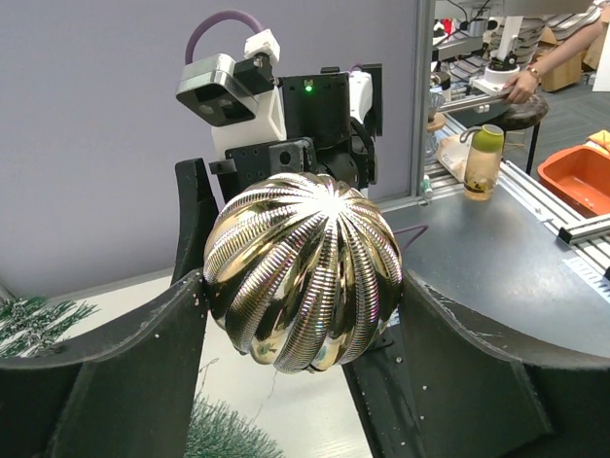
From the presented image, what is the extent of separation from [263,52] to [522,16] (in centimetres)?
117.4

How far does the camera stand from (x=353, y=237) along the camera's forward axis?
13.0 cm

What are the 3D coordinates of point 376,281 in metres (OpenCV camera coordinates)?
(0.025, 0.018, 0.131)

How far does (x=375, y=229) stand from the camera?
5.36 inches

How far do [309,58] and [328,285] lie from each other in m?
0.708

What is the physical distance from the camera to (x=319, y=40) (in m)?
0.722

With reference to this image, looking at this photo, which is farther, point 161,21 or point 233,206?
point 161,21

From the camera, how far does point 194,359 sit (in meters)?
0.120

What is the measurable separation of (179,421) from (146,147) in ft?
2.514

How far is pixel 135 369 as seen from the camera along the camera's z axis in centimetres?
8.1

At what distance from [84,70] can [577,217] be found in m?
1.038

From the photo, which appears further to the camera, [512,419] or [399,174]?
[399,174]

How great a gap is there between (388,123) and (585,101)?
301.4 centimetres

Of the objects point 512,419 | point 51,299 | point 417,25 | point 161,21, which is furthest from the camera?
point 51,299

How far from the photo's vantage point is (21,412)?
0.175ft

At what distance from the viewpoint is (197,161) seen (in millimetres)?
275

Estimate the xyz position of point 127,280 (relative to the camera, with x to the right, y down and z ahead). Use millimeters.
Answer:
(-424, 124, 911)

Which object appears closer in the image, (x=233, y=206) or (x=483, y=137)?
(x=233, y=206)

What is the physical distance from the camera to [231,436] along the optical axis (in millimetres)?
412

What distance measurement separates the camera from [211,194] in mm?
283

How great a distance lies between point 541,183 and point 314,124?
42.47 inches

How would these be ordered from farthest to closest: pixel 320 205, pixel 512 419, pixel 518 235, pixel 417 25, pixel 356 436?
pixel 518 235 → pixel 417 25 → pixel 356 436 → pixel 320 205 → pixel 512 419

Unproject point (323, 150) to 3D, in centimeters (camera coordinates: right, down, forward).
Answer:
(1.7, -7.1, 34.2)
